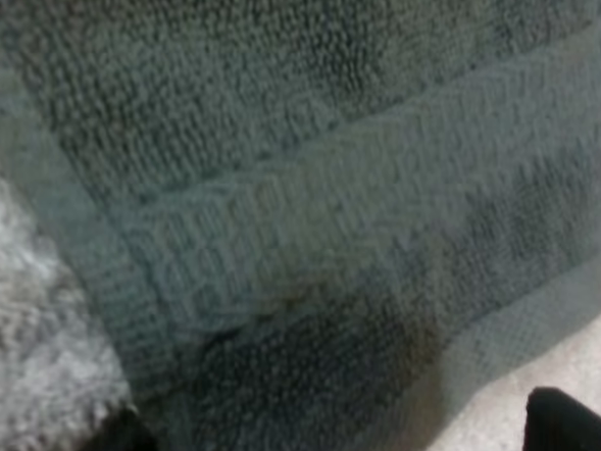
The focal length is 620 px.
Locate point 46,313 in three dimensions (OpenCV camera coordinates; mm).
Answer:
(-37, 13, 92)

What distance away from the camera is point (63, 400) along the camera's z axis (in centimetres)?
9.5

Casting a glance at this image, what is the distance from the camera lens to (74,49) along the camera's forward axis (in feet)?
0.259

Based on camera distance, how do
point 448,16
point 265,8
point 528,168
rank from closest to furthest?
point 265,8 → point 448,16 → point 528,168

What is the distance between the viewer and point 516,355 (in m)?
0.167

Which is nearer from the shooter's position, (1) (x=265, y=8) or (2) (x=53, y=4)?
(2) (x=53, y=4)

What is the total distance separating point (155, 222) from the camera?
0.087 m

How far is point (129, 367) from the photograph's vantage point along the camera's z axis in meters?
0.089

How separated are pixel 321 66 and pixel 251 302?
0.043 m

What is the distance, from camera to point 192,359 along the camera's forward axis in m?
0.093

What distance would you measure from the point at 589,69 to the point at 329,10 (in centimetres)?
8.1

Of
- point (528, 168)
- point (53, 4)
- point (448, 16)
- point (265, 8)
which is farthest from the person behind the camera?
point (528, 168)

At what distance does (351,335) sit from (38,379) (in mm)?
58

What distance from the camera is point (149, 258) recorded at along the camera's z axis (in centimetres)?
8.7

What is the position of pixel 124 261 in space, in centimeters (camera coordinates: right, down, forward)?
(-2.4, 0.5, 8.6)

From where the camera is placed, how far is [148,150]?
3.63 inches

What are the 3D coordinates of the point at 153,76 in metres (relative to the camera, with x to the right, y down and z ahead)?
(-0.021, -0.022, 0.092)

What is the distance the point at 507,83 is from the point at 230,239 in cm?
7.7

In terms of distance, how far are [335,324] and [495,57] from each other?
6.7 centimetres

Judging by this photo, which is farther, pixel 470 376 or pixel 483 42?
pixel 470 376

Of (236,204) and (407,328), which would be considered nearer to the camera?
(236,204)

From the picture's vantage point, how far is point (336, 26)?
0.110m
